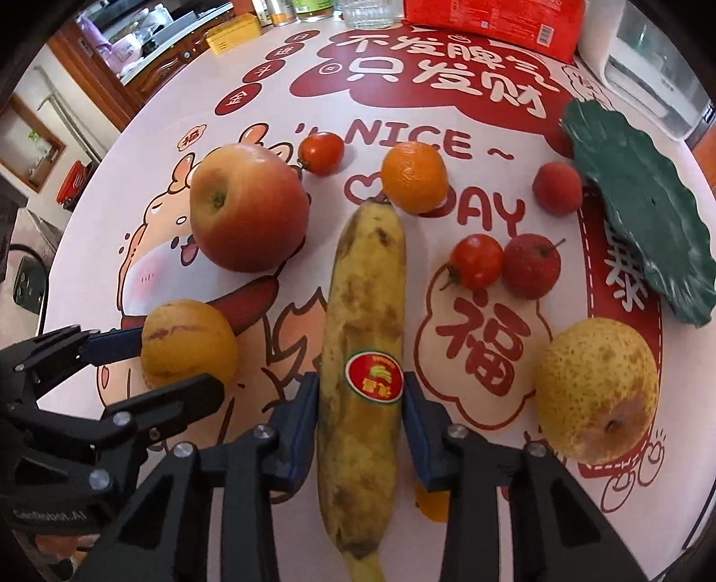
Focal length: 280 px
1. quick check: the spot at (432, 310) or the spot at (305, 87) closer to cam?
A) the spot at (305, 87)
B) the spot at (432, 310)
B
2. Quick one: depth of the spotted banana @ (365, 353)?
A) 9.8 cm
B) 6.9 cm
A
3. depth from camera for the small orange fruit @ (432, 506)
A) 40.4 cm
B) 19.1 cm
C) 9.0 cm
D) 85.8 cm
C
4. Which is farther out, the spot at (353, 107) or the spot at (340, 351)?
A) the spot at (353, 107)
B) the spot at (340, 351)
A
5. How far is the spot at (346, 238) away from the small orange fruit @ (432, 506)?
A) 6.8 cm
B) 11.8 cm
B
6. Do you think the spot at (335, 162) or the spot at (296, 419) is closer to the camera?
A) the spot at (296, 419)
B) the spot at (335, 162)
A
